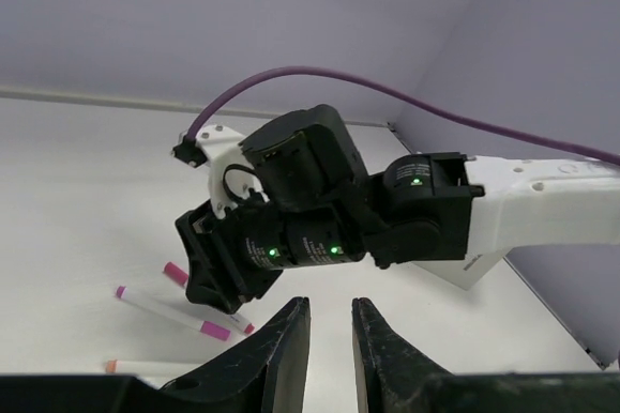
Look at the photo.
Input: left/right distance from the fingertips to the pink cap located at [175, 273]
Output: Estimate: 7.3 inches to the left.
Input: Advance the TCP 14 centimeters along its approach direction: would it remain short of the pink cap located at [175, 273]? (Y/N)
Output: Y
